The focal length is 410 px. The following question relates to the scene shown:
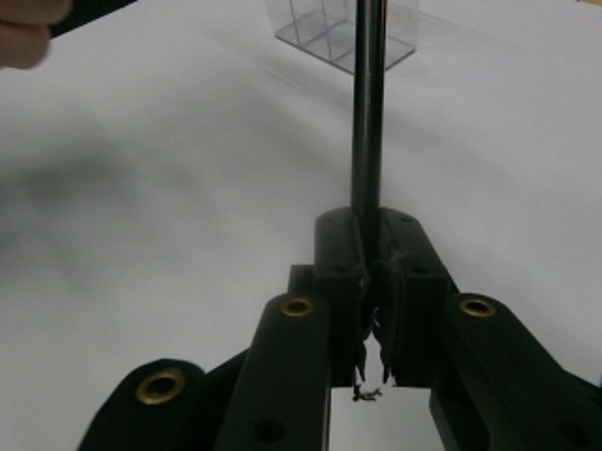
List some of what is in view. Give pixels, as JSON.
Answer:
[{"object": "brush handle", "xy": [367, 104]}, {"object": "clear box", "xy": [339, 32]}]

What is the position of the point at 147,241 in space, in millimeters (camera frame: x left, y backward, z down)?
(93, -255, 10)

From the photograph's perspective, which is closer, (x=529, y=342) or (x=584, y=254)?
(x=529, y=342)

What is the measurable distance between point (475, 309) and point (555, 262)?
15.6cm

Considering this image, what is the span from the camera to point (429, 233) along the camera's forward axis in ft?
0.720

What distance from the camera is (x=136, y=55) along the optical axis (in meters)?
0.402

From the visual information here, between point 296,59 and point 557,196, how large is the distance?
0.233 metres

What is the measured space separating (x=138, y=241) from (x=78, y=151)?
4.73 inches

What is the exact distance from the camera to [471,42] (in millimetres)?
320

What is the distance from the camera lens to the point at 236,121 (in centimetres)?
31.1

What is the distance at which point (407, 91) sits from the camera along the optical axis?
11.68 inches

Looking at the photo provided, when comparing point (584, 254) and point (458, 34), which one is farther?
point (458, 34)

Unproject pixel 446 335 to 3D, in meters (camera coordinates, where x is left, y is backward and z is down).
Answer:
(-0.025, -0.069, 0.019)

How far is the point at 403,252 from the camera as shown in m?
0.082

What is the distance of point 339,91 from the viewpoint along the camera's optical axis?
1.021 feet

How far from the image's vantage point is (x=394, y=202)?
0.238 m

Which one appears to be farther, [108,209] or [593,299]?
[108,209]

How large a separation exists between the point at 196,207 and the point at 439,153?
15.8 centimetres
